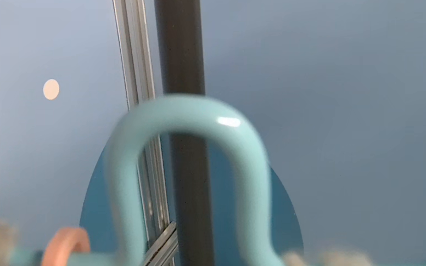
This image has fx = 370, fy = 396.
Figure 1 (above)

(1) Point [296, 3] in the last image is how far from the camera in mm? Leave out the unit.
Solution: 439
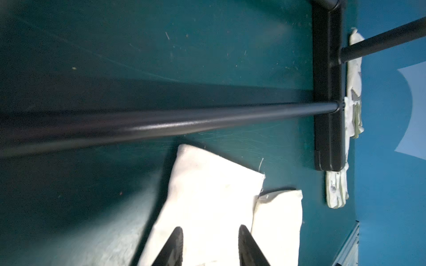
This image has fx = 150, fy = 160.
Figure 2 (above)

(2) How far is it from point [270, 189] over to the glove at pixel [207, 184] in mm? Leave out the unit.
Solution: 117
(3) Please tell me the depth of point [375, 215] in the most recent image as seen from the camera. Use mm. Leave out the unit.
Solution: 488
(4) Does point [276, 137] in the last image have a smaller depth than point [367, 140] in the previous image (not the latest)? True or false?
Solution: true
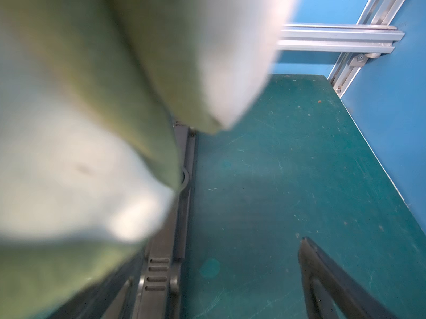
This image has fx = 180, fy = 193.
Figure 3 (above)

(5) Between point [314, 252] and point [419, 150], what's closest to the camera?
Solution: point [314, 252]
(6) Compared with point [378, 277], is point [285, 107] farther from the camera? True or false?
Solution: true
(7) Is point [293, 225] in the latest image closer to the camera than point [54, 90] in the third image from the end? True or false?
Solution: true
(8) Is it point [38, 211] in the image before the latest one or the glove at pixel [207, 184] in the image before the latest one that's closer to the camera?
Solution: point [38, 211] in the image before the latest one
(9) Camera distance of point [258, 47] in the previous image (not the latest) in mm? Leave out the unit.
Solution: 188
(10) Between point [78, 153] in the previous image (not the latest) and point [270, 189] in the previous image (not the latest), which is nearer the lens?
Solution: point [78, 153] in the previous image (not the latest)
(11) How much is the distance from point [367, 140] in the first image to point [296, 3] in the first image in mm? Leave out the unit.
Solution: 172
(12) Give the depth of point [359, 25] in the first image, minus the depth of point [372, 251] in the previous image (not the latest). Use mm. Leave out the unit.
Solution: -89
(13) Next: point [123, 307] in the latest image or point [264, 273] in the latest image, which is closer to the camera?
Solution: point [123, 307] in the latest image
